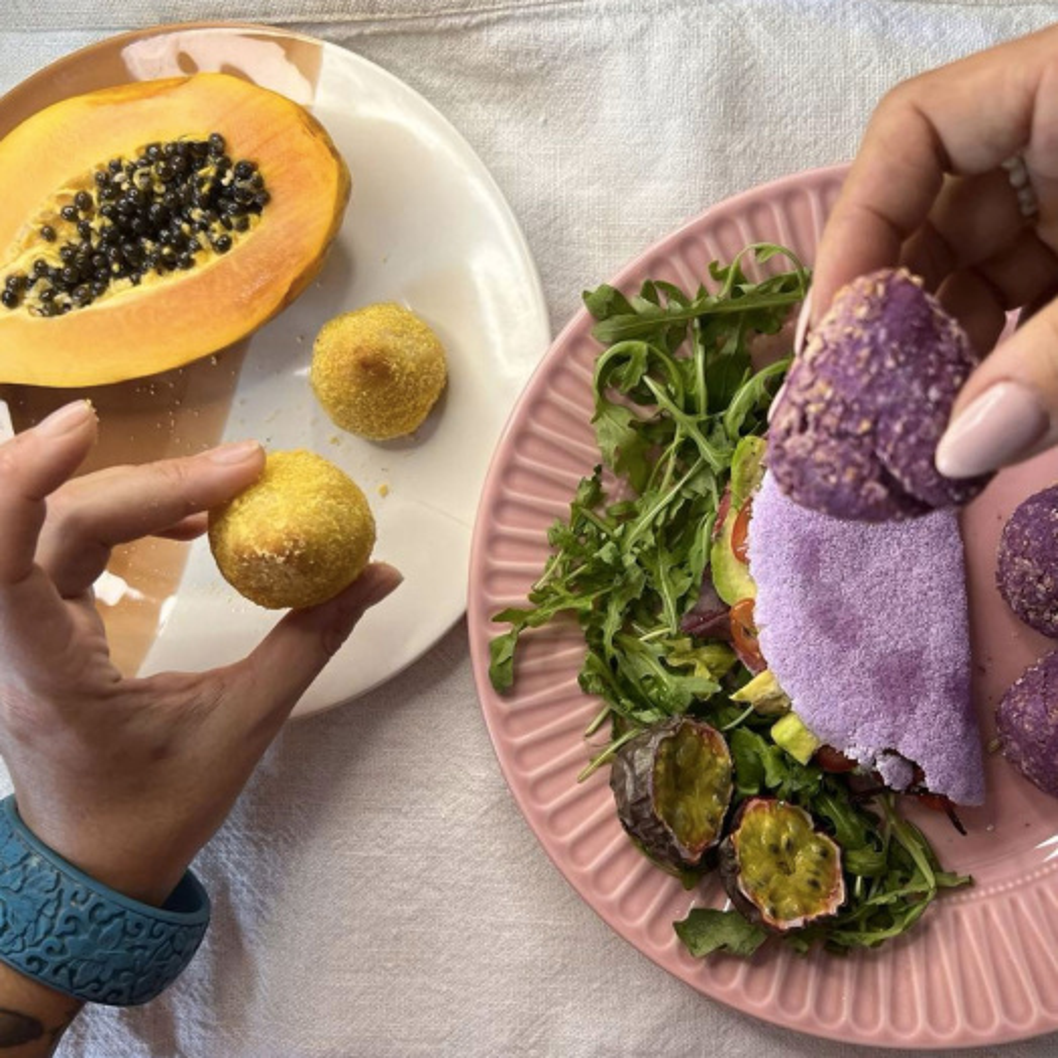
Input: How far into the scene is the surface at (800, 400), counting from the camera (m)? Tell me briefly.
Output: 0.478m or so.
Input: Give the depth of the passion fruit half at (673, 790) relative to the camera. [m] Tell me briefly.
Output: I'd estimate 0.608m.
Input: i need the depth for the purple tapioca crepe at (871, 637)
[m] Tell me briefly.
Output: The camera is 0.629m from the purple tapioca crepe at (871, 637).
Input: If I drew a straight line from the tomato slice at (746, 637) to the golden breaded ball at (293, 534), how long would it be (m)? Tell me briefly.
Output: Somewhere around 0.167m.
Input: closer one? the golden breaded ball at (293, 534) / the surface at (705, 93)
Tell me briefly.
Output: The golden breaded ball at (293, 534), it seems.
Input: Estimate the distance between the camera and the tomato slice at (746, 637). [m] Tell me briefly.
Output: That's 0.630m.
